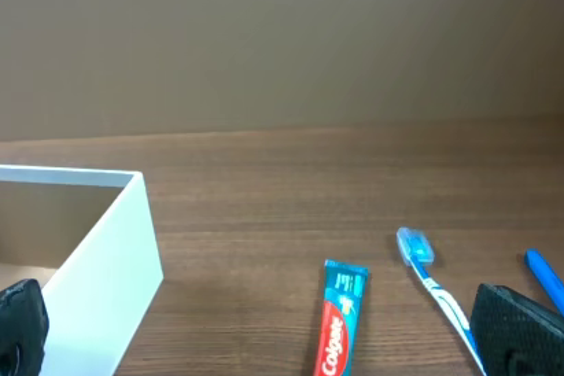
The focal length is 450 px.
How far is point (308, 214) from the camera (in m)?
0.443
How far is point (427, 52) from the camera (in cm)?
59.0
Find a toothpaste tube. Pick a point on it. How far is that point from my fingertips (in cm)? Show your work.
Where the fingertips would meet: pixel (269, 303), depth ~ 9.5 cm
Toothpaste tube: pixel (346, 276), depth ~ 35.0 cm
Ahead = object depth - fingertip depth = 35.0 - 9.5 = 25.5 cm
Right of the fingertips ~ 6.0 cm
Down from the fingertips ~ 7.3 cm
Straight-line distance = sqrt(ahead**2 + right**2 + down**2) = sqrt(25.5**2 + 6.0**2 + 7.3**2) = 27.2 cm
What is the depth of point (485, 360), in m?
0.091
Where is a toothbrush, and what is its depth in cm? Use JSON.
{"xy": [416, 250], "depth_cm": 37.1}
